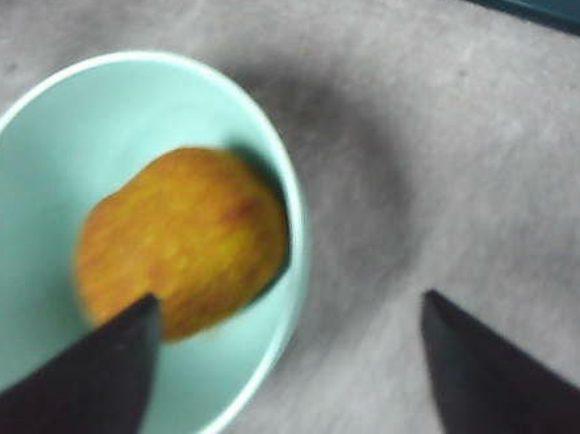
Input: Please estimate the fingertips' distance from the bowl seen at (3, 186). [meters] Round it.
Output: 0.12
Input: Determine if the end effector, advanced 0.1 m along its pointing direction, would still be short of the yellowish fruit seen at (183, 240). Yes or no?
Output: No
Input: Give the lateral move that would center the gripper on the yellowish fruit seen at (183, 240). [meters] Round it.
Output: left: 0.03
